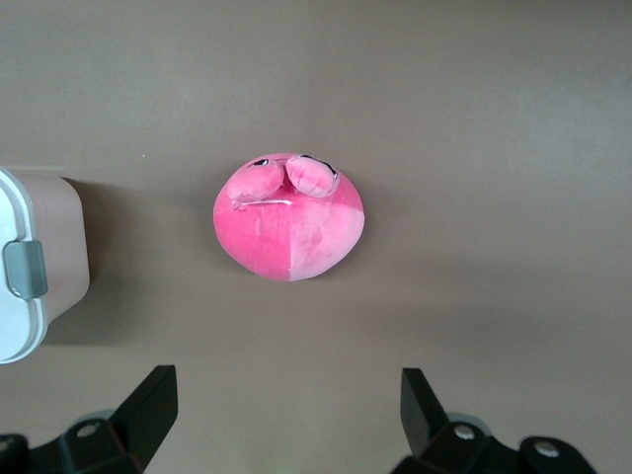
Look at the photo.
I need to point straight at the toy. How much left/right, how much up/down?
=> 18 mm to the left; 43 mm up
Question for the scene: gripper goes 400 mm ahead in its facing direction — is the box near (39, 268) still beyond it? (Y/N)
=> N
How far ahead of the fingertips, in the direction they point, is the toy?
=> 248 mm
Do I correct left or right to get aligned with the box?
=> left
